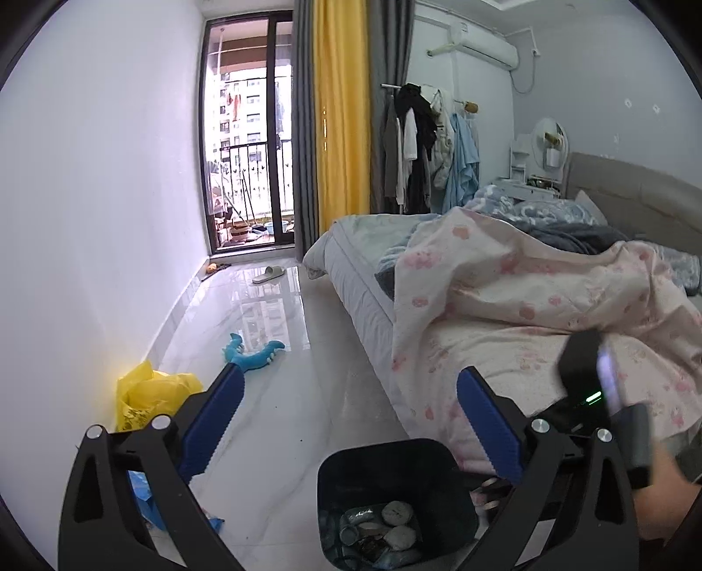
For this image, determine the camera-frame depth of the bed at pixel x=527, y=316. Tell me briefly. About 0.382 m.
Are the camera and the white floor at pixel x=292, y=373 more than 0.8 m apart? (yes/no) yes
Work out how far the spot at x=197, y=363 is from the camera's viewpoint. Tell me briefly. Roughly 0.969 m.
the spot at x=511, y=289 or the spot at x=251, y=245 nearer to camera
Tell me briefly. The spot at x=511, y=289 is closer to the camera.
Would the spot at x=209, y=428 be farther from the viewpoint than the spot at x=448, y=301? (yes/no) no
